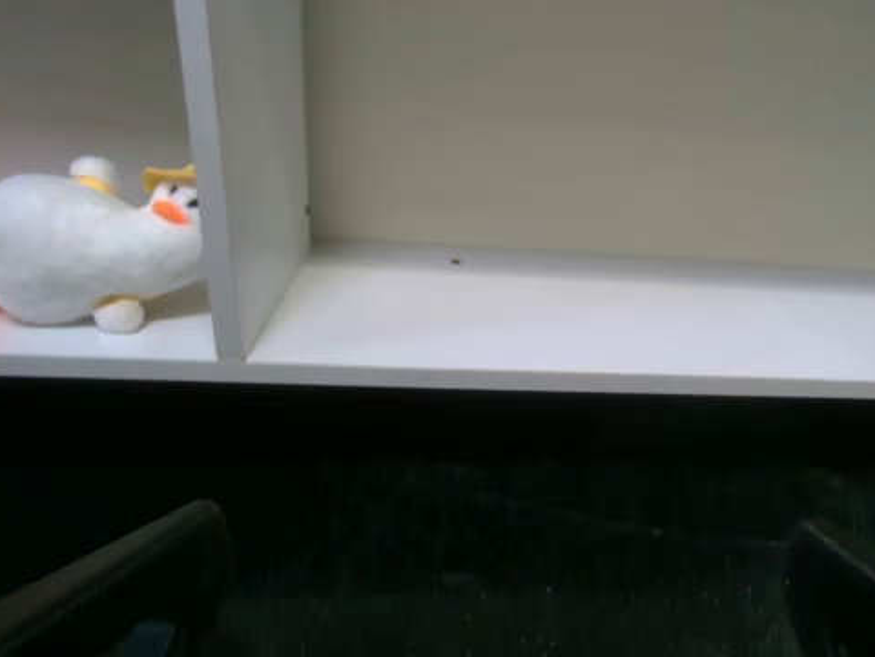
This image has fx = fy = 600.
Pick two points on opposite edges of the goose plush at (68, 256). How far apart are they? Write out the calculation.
Real size ≈ 8.7 cm
Endpoints: (62, 322), (78, 160)
Size in pixels = √((78 − 62)² + (322 − 160)²) = 163 px
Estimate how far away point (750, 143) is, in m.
0.475
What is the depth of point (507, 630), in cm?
28.4
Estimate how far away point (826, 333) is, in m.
0.404
